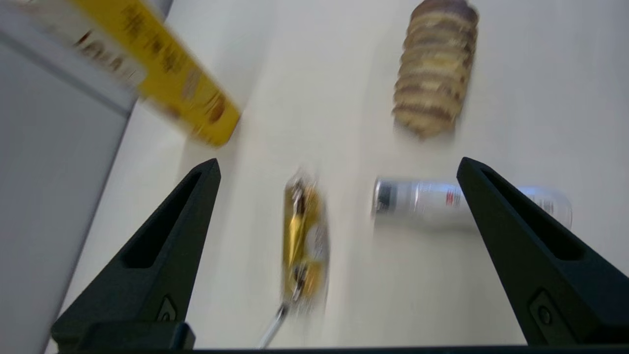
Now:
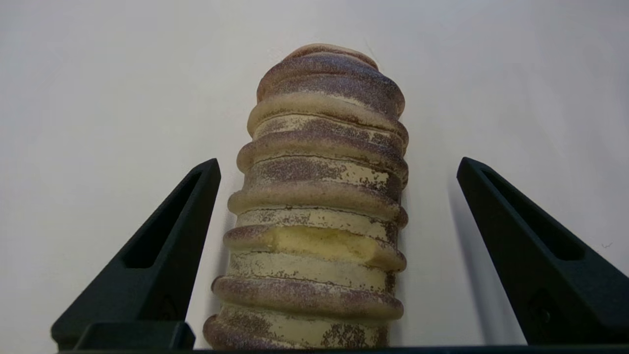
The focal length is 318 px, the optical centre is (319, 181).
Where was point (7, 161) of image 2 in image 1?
[296, 51]
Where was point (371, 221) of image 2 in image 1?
[457, 57]
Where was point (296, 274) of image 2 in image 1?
[430, 70]
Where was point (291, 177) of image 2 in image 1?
[429, 42]
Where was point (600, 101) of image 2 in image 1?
[597, 15]
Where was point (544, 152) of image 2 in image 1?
[553, 43]
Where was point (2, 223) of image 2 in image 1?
[300, 74]
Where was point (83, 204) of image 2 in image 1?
[331, 66]
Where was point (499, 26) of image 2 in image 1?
out of view
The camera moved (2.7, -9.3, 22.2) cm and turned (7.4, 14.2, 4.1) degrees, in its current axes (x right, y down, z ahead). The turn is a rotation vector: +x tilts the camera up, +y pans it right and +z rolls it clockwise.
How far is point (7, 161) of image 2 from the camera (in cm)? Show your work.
In image 1: (296, 51)
Lens distortion: small
Without the rotation = (296, 51) rotated by (-7.4, -14.2, -4.1) degrees = (208, 96)
Parallax in x = 208 - 7 = 201 px
Pixels from centre = 208 - 319 = -111 px
Depth = (focal length × move right - pixels from centre × move ahead) / parallax = (318 × 2.7 - (-111) × 22.2) / 201 = (858.6 - (-2464.2)) / 201 = 3322.8 / 201 = 16.5 cm
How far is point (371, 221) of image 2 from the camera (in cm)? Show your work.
In image 1: (457, 57)
Lens distortion: small
Without the rotation = (457, 57) rotated by (-7.4, -14.2, -4.1) degrees = (361, 103)
Parallax in y = 103 - 221 = -118 px
Pixels from centre = 103 - 181 = -78 px
Depth = (focal length × move down - pixels from centre × move ahead) / parallax = (318 × (-9.3) - (-78) × 22.2) / (-118) = (-2957.4 - (-1731.6)) / (-118) = -1225.8 / (-118) = 10.4 cm
